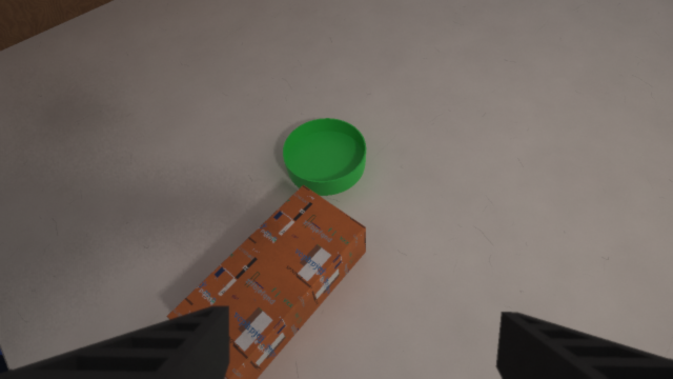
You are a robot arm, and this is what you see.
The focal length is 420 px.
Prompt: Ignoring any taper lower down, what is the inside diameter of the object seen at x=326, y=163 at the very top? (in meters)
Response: ~0.08 m.

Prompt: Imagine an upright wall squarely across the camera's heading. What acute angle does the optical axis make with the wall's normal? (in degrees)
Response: ~55°.

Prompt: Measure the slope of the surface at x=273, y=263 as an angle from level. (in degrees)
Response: ~0°.

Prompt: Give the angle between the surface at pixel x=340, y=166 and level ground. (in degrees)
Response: ~0°.

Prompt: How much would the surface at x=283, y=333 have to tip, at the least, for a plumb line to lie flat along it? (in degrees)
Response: ~0°.

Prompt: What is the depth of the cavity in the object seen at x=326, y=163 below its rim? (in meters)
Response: ~0.02 m.

